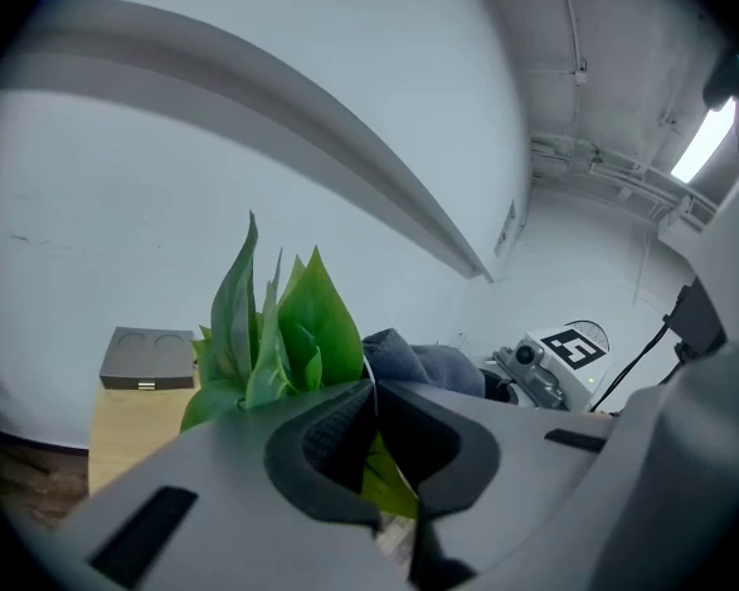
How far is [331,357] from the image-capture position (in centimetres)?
11.0

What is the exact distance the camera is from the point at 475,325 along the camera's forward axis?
7.573 feet

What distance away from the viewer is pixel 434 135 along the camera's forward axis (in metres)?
0.510

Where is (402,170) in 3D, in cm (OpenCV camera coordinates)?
(10.4, -40.3, 53.7)

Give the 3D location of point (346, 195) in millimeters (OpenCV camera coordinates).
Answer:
(-77, -338, 592)

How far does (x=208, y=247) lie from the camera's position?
39.8 cm

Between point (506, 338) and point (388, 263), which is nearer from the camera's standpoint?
point (388, 263)

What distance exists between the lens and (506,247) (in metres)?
1.880

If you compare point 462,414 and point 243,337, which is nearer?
point 462,414

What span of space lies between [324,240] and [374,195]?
263mm

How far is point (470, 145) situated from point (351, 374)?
3.376 feet

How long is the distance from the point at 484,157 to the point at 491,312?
1964mm

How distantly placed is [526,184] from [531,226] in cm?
58.8

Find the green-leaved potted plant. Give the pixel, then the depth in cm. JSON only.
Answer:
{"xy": [301, 325], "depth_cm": 11.1}

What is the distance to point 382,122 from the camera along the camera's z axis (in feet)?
1.243

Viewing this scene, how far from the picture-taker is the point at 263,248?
0.501 metres

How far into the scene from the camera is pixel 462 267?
1559 mm
